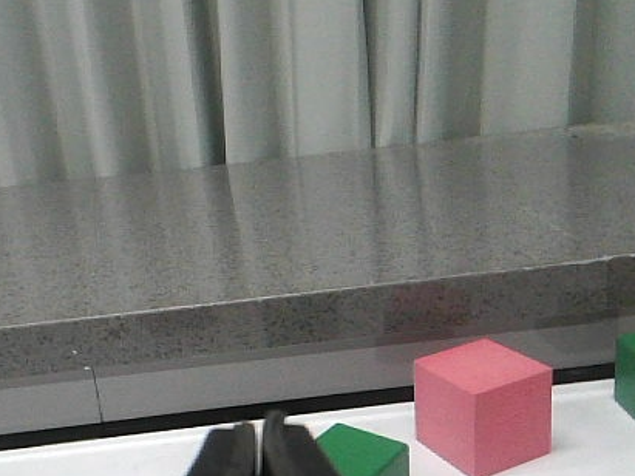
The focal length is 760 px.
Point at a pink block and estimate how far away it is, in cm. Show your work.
Pixel: (482, 394)
Edge pixels: (416, 408), (550, 408)
Size in the image = 550 − 416 = 134 px
Real size ≈ 8.2 cm
Distance from the camera = focal length × real size / size in the image = 760 × 8.2 / 134 = 46.5 cm
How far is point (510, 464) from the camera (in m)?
0.472
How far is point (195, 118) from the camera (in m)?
1.114
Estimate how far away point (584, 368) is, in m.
0.573
